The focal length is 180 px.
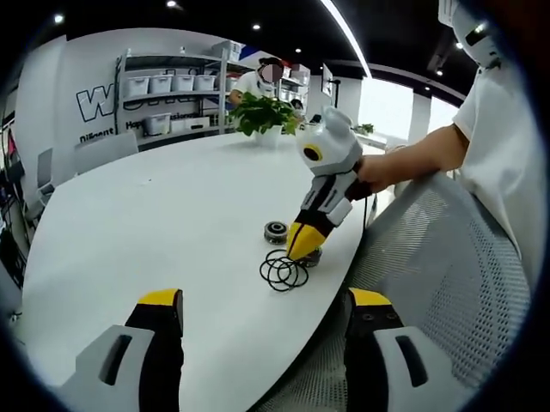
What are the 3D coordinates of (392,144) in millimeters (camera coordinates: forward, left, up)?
(4438, -3691, 1997)

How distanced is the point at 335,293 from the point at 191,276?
0.648 feet

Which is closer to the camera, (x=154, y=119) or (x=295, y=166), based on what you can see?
(x=295, y=166)

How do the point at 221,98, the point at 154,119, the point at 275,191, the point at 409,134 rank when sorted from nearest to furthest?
the point at 275,191 < the point at 154,119 < the point at 221,98 < the point at 409,134

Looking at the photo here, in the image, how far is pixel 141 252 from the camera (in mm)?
240

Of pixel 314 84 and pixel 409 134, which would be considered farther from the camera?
pixel 314 84

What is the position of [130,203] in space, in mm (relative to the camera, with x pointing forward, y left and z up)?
(364, 363, 15)

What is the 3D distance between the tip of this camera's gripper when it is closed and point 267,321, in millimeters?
94

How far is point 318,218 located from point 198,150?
0.828 meters

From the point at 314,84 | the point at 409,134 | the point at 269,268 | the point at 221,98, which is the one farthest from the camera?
the point at 314,84

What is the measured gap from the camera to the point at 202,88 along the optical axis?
191.8cm

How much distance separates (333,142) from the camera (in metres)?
0.202

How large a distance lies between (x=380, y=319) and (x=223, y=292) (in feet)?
0.624

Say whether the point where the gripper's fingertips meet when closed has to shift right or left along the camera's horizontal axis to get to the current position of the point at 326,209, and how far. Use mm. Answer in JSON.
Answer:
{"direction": "right", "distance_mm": 62}

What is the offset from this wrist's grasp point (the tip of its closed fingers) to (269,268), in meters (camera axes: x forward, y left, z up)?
(0.136, 0.007, -0.025)

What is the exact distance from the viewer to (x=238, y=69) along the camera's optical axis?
243.6 centimetres

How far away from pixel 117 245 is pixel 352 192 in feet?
1.307

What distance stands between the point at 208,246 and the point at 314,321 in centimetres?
19.4

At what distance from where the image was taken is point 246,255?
0.885 ft

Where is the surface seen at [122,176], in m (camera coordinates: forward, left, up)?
(0.528, 0.585, 0.131)

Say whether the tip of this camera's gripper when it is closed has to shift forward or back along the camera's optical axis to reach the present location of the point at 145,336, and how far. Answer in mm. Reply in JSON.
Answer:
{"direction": "back", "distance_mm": 65}

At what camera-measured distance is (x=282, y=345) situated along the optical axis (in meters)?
0.154

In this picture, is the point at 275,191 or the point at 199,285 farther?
the point at 275,191

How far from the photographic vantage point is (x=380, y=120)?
4.355 meters

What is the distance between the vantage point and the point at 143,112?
71.78 inches

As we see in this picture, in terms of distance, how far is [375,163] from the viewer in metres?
0.225

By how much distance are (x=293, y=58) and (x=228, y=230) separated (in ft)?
17.887
